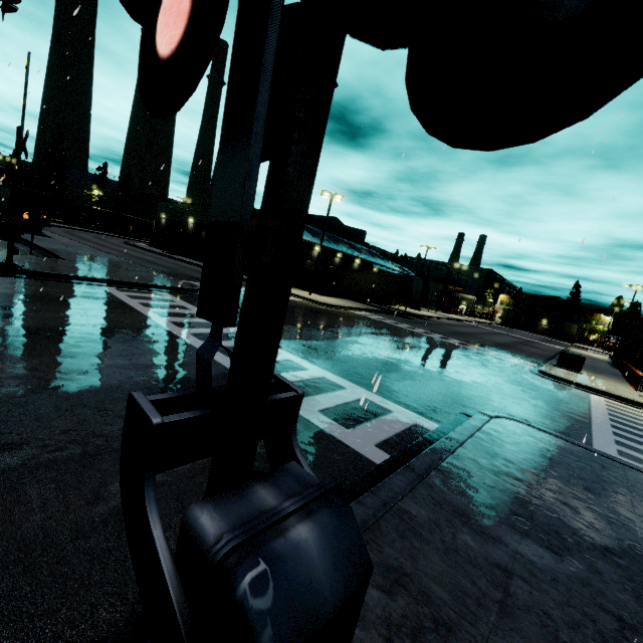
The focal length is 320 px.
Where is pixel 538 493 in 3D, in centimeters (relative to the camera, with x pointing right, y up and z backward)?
(336, -267, -498)

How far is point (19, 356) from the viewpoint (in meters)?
6.09

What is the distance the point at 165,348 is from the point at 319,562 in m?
8.33

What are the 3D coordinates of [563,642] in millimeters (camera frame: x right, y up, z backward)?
(2045, -2716, -2721)

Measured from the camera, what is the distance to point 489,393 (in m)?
11.4

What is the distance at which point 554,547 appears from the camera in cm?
387

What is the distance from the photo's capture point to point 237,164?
1.38 metres

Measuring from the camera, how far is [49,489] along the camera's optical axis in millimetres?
3354

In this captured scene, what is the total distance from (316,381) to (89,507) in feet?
18.8

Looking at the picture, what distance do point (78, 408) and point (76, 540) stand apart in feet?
8.37

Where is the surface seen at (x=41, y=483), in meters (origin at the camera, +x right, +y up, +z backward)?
(-2.96, -1.72, -3.40)

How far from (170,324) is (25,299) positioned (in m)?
4.07

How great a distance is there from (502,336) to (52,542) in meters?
47.5

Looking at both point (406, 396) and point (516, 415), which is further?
point (516, 415)

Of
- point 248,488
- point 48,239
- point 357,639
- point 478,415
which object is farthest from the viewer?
point 48,239

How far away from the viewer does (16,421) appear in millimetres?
4270

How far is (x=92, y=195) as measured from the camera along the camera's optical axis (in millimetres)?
77000

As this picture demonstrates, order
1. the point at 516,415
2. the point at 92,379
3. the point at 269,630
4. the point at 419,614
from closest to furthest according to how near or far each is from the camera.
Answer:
the point at 269,630 → the point at 419,614 → the point at 92,379 → the point at 516,415

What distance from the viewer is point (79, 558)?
9.04ft

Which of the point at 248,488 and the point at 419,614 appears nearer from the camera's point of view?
the point at 248,488

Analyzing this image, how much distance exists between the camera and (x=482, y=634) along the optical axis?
2.63m

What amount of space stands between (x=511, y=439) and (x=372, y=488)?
446cm

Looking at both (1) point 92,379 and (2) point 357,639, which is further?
(1) point 92,379
